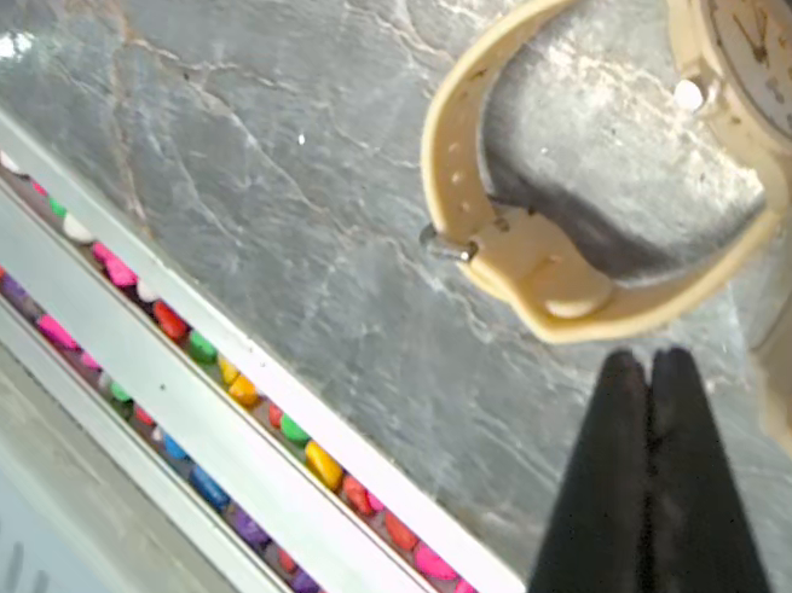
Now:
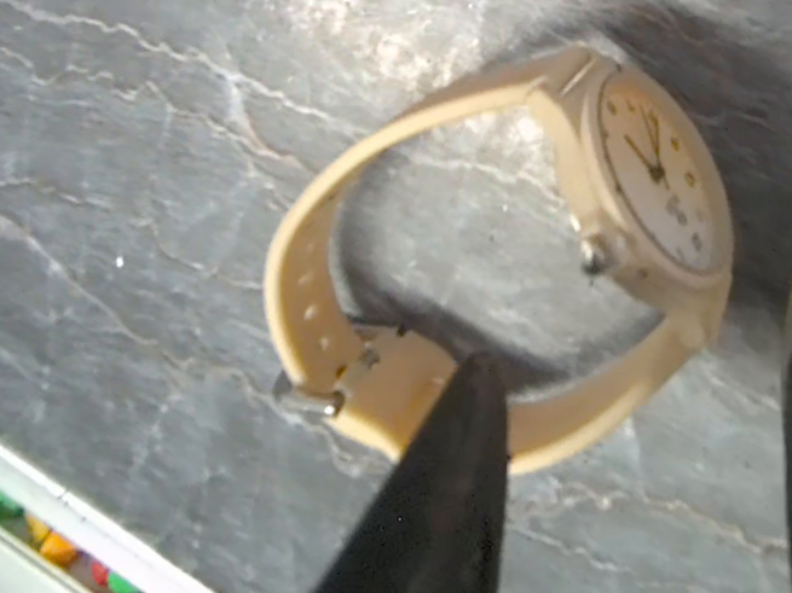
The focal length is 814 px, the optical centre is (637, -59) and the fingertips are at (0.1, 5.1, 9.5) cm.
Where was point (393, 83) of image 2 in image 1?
out of view
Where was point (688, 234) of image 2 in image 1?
[785, 112]
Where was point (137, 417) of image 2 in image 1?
[310, 275]
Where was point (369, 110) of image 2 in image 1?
[510, 7]
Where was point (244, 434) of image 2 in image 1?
[396, 297]
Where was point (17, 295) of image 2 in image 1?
[221, 163]
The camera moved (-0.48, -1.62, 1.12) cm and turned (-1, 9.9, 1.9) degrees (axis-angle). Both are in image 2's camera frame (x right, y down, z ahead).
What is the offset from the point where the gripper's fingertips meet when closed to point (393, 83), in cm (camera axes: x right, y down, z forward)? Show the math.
In image 1: out of view, so can't triangulate
Depth ≈ 14.0 cm
Right of the camera = (x − centre x) × depth / focal length = (393 − 637) × 14.0 / 814 = -4.2 cm
Down from the camera = (y − centre y) × depth / focal length = (83 − (-59)) × 14.0 / 814 = 2.4 cm
Offset = (right, down, depth) − fingertips = (-4.2, 2.4, 14.0) − (0.1, 5.1, 9.5) = (-4.3, -2.7, 4.5) cm
Between the fingers? no
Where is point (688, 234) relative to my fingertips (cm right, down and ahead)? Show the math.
In image 1: (785, 112)
Lens distortion: small
Corrected for the turn = (785, 112) rotated by (1, -9.9, -1.9) degrees = (648, 92)
Disparity in y = 92 − 234 = -142 px
Pixels from centre = 92 − (-59) = 151 px
Depth = (focal length × move down − pixels from centre × move ahead) / disparity = (814 × (-1.62) − 151 × 1.12) / (-142) = (-1318.68 − 169.12) / (-142) = -1487.8 / (-142) = 10.5 cm
Right of the camera ≈ 0.7 cm
Down from the camera ≈ 3.5 cm
Offset = (right, down, depth) − fingertips = (0.7, 3.5, 10.5) − (0.1, 5.1, 9.5) = (0.6, -1.6, 1.0) cm
Between the fingers? no
